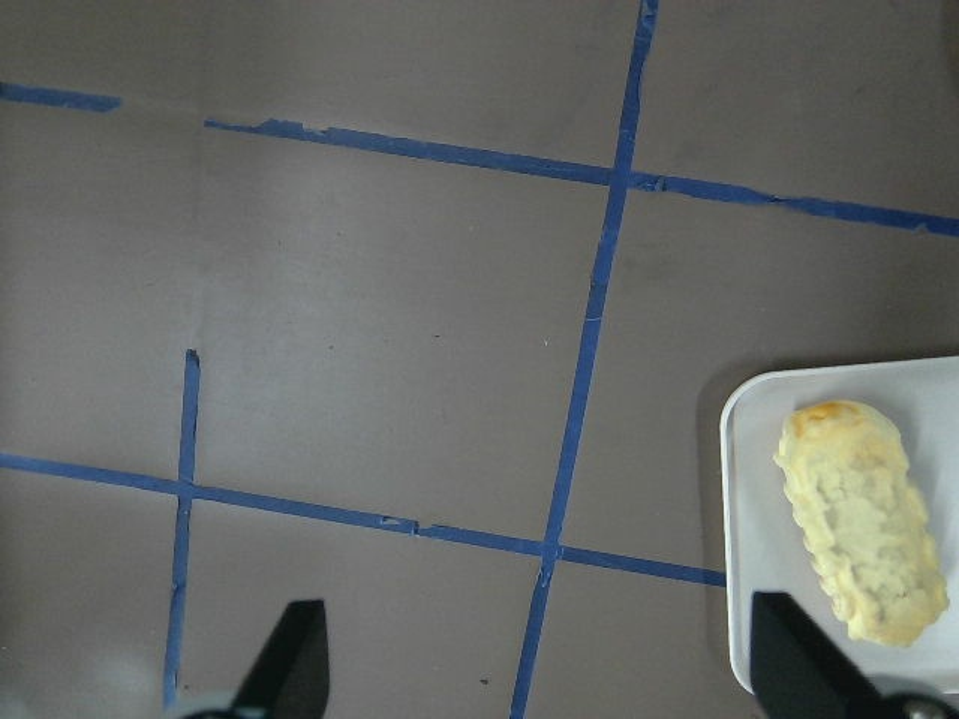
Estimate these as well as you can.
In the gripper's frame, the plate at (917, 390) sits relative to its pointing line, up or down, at 1 cm up.
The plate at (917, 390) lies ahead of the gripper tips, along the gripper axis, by 25 cm.
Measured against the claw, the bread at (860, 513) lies right.
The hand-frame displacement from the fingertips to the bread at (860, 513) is 20 cm right, 5 cm down and 22 cm forward.
